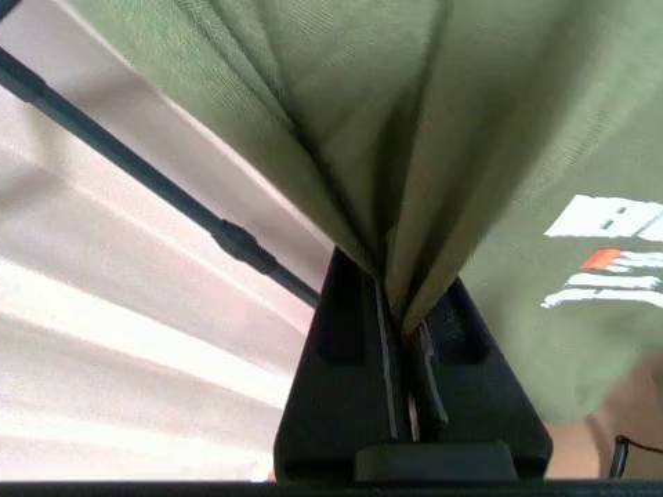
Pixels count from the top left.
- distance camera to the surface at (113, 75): 55.6 cm
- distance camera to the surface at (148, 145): 60.2 cm
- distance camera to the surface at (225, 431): 102.8 cm
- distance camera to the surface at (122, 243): 67.9 cm
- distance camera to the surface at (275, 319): 98.8 cm
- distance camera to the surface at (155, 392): 86.5 cm
